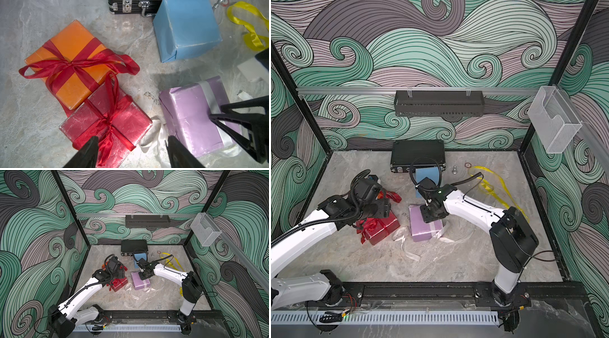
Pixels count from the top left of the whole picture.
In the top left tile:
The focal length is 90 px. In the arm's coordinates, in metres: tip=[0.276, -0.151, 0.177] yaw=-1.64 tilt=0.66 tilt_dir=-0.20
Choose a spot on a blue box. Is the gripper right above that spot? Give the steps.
Blue box: pixel (186, 28)
Where the gripper would land: (127, 121)
Offset right in the image: about 0.142 m
Offset up in the image: about 0.201 m
Image right, in the arm's axes = (cos(yaw), sin(yaw)) = (cos(-1.64), sin(-1.64)) = (-0.069, -0.998)
Image up, in the arm's axes = (-sin(yaw), cos(yaw)) = (0.998, -0.069)
Move = offset right * image right + offset up * image up = 0.142 * (-0.069, -0.998) + 0.201 * (0.998, -0.069) = (0.191, -0.156) m
Target = tip + move = (0.276, -0.151) + (0.191, -0.156) = (0.467, -0.307) m
Length of the move = sqrt(0.191^2 + (-0.156)^2) = 0.247 m
Lined up (within 0.02 m)? 0.247 >= 0.02, so no
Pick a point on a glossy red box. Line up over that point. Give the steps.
Glossy red box: pixel (127, 126)
Where the gripper would land: (127, 121)
Offset right in the image: about 0.000 m
Offset up in the image: about -0.008 m
Image right, in the arm's axes = (cos(yaw), sin(yaw)) = (cos(-1.64), sin(-1.64)) = (-0.069, -0.998)
Image up, in the arm's axes = (-sin(yaw), cos(yaw)) = (0.998, -0.069)
Move = offset right * image right + offset up * image up = 0.000 * (-0.069, -0.998) + (-0.008) * (0.998, -0.069) = (-0.008, 0.001) m
Target = tip + move = (0.276, -0.151) + (-0.008, 0.001) = (0.268, -0.150) m
Length of the move = sqrt((-0.008)^2 + 0.001^2) = 0.008 m
Lined up to begin with (within 0.02 m)? 0.008 < 0.02, so yes
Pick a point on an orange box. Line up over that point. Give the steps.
Orange box: pixel (76, 34)
Where the gripper would land: (127, 121)
Offset right in the image: about -0.113 m
Offset up in the image: about 0.173 m
Image right, in the arm's axes = (cos(yaw), sin(yaw)) = (cos(-1.64), sin(-1.64)) = (-0.069, -0.998)
Image up, in the arm's axes = (-sin(yaw), cos(yaw)) = (0.998, -0.069)
Move = offset right * image right + offset up * image up = -0.113 * (-0.069, -0.998) + 0.173 * (0.998, -0.069) = (0.180, 0.101) m
Target = tip + move = (0.276, -0.151) + (0.180, 0.101) = (0.456, -0.050) m
Length of the move = sqrt(0.180^2 + 0.101^2) = 0.206 m
Lined up to begin with (within 0.02 m)? 0.206 >= 0.02, so no
